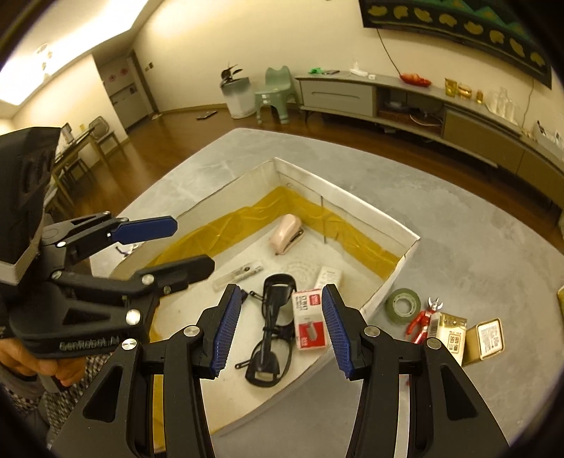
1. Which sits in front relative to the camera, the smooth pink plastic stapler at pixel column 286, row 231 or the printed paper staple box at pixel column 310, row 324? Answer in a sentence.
Between the smooth pink plastic stapler at pixel column 286, row 231 and the printed paper staple box at pixel column 310, row 324, the one more in the foreground is the printed paper staple box.
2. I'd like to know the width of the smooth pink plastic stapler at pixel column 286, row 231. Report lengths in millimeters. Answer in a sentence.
Measured across, the smooth pink plastic stapler at pixel column 286, row 231 comes to 38 mm.
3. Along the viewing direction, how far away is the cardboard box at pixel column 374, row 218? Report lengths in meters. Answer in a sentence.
The z-distance from the camera to the cardboard box at pixel column 374, row 218 is 0.196 m.
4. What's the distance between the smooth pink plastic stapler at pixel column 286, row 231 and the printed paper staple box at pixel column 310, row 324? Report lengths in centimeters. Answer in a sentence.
distance from the smooth pink plastic stapler at pixel column 286, row 231 to the printed paper staple box at pixel column 310, row 324 is roughly 14.2 cm
